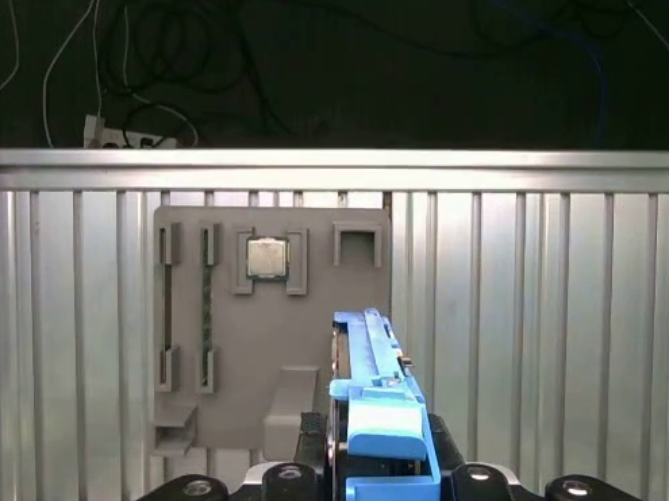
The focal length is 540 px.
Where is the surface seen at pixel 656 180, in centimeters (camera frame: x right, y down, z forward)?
(28.8, -6.3, 46.9)

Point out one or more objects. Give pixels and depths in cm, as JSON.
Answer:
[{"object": "ribbed table", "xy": [587, 331], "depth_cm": 48.2}, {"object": "grey fixture plate", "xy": [270, 331], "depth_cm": 47.7}, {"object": "disk", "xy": [368, 365], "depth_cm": 16.7}]

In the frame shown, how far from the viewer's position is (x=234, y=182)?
47.7cm

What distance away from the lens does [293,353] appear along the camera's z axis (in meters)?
0.479

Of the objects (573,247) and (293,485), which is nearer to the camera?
(293,485)

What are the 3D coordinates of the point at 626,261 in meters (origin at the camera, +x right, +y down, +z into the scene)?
(0.264, 0.010, 0.477)

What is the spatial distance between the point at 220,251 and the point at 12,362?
0.223 metres

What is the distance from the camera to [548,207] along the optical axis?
1.557 ft

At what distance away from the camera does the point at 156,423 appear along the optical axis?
450mm

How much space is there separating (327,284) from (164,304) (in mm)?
142

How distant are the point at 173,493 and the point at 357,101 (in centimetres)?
126.1

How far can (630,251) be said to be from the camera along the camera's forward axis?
476 millimetres

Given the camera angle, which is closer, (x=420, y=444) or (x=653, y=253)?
(x=420, y=444)

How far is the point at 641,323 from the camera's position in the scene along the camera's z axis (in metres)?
0.481

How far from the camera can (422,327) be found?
1.590 feet

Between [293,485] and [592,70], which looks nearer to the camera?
[293,485]

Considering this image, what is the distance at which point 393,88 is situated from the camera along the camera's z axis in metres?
1.289

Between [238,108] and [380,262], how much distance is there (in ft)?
3.203
